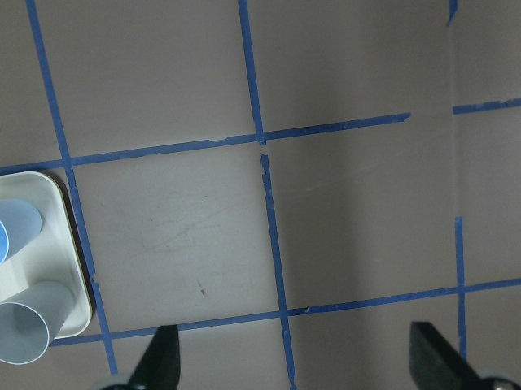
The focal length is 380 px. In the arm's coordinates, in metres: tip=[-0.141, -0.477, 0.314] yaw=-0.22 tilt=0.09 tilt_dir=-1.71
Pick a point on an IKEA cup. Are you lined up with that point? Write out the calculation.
IKEA cup: at (33, 308)
Spot straight below the gripper: (270, 192)
Offset right in the image ≈ -0.268 m
Offset up in the image ≈ -0.112 m
Image right, in the arm's axes = (cos(yaw), sin(yaw)) = (cos(-0.22), sin(-0.22)) = (0.976, -0.218)
Image up, in the arm's axes = (-sin(yaw), cos(yaw)) = (0.218, 0.976)
Move = offset right · image right + offset up · image up = -0.268 · (0.976, -0.218) + (-0.112) · (0.218, 0.976) = (-0.286, -0.051) m
New position = tip + move = (-0.141, -0.477) + (-0.286, -0.051) = (-0.427, -0.528) m
Distance to move = √((-0.286)² + (-0.051)²) = 0.291 m
Lined up (within 0.02 m)? 0.291 ≥ 0.02, so no
